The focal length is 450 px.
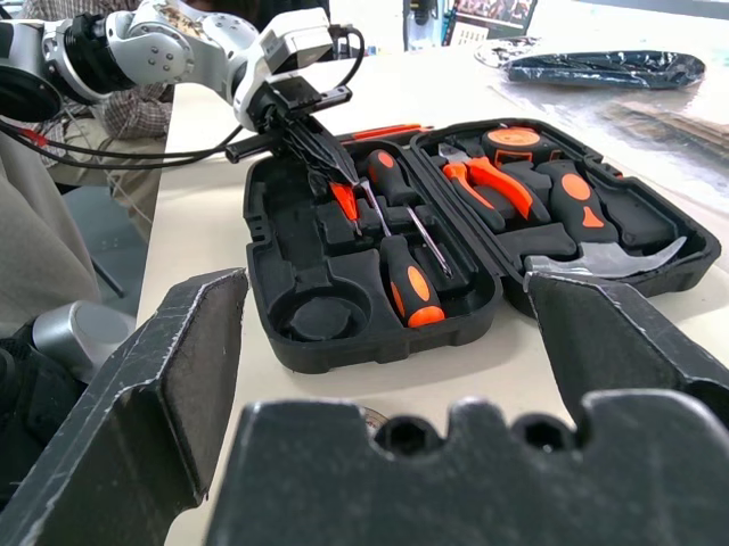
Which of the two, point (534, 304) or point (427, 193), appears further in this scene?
point (427, 193)

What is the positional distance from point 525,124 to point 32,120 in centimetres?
44.6

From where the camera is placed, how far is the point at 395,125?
0.524 m

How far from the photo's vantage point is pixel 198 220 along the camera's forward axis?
1.252 ft

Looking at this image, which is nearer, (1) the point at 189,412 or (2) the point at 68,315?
(1) the point at 189,412

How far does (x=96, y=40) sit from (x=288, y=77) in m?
0.158

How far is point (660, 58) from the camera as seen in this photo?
514 mm

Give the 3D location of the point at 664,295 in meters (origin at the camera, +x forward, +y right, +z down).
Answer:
(0.281, 0.192, 0.017)

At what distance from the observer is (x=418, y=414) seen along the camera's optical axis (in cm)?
22.4

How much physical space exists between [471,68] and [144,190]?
866 millimetres

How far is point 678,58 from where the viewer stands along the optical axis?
1.659 ft

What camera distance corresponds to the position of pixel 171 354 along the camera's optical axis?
62 mm

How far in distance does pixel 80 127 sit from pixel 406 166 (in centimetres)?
112.0

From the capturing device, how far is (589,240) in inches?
11.49

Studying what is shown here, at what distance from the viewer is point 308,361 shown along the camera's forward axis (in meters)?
0.232

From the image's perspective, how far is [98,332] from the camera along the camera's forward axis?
1.467 ft

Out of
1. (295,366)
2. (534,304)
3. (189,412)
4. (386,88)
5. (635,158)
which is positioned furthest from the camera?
(386,88)

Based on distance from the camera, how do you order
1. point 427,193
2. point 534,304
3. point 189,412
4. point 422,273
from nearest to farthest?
1. point 189,412
2. point 534,304
3. point 422,273
4. point 427,193

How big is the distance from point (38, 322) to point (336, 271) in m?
0.334

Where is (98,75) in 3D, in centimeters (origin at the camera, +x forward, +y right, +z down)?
(37.6, -22.1, -16.3)

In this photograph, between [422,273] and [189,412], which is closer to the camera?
[189,412]

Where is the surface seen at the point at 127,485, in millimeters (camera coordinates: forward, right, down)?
(60, -32, 30)

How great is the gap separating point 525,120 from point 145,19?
346mm
